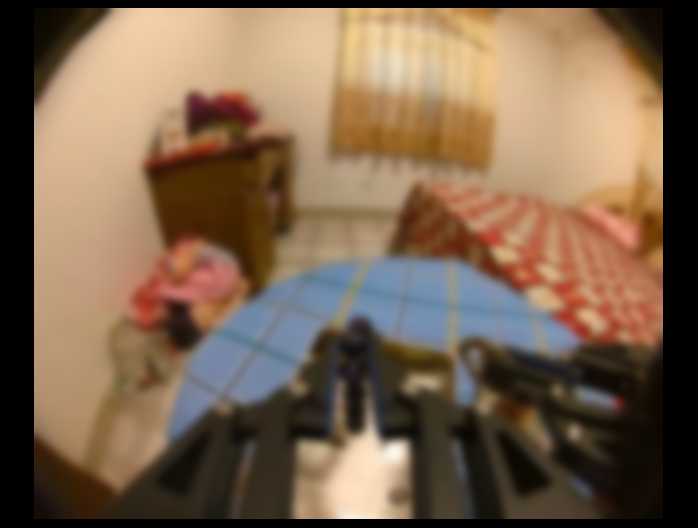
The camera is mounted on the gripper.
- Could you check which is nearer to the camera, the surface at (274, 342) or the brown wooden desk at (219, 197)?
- Going with the surface at (274, 342).
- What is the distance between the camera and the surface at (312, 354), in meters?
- It's 0.27 metres away.
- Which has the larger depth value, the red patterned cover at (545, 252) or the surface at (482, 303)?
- The red patterned cover at (545, 252) is the farther one.
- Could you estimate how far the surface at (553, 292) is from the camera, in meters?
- The camera is 0.41 metres from the surface at (553, 292).
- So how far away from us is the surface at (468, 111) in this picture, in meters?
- About 1.58 metres.
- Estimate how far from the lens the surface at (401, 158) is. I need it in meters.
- The surface at (401, 158) sits about 1.94 metres away.
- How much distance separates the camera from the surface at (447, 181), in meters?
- It's about 2.05 metres away.
